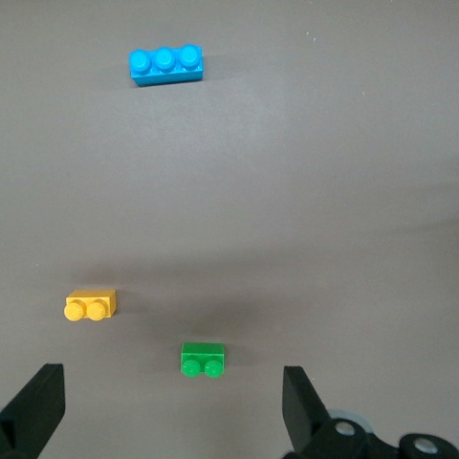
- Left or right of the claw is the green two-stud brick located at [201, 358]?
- Right.
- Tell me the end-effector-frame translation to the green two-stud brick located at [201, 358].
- 13 mm to the right, 149 mm down, 358 mm forward.
